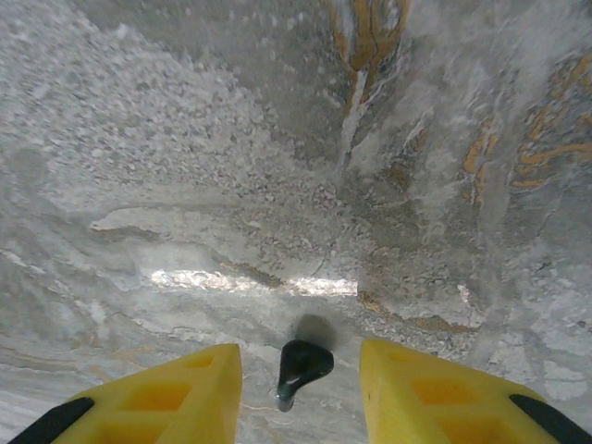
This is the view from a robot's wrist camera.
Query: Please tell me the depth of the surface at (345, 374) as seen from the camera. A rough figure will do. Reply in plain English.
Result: The surface at (345, 374) sits 0.12 meters from the camera.
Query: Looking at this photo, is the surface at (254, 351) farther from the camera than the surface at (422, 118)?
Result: yep
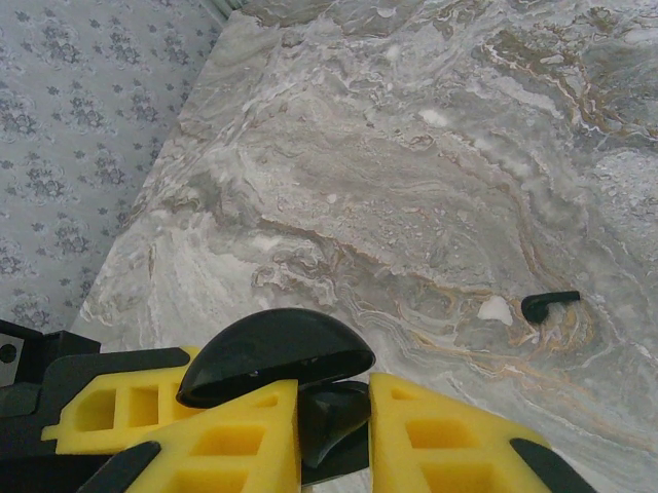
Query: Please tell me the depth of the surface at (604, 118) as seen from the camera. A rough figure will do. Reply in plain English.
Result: The surface at (604, 118) sits 0.27 meters from the camera.
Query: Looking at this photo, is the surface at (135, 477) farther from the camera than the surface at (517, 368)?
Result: nope
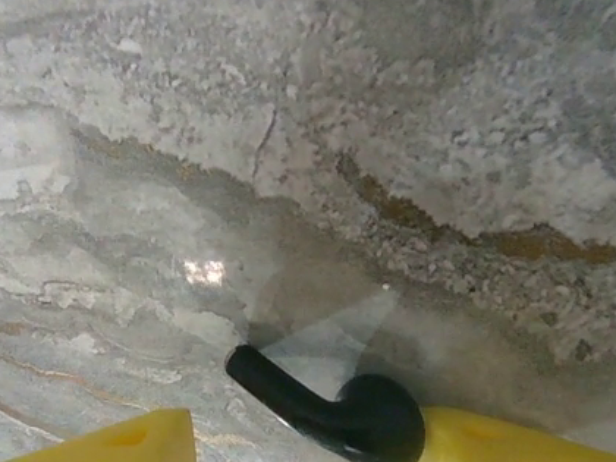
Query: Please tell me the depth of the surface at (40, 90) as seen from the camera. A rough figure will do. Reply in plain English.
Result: The surface at (40, 90) sits 0.08 meters from the camera.
